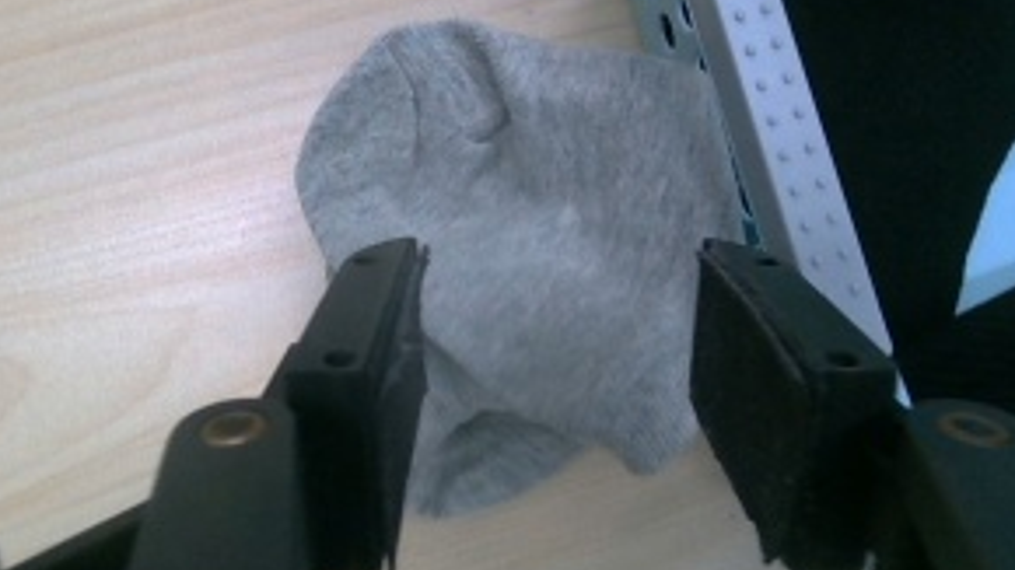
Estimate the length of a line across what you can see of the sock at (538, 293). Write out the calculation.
Physical size: about 11.1 cm
Opposite edges: (481, 25), (574, 456)
Size in pixels = sqrt((574 - 481)^2 + (456 - 25)^2) = 441 px
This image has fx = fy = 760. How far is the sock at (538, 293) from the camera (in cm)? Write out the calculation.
Distance = focal length * physical size / size in pixels = 760 * 11.1 / 441 = 19.1 cm
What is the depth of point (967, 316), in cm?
20.4
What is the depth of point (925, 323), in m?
0.202
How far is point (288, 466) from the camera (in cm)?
6.4
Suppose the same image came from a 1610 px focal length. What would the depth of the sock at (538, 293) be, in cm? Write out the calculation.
Distance = focal length * physical size / size in pixels = 1610 * 11.1 / 441 = 40.5 cm
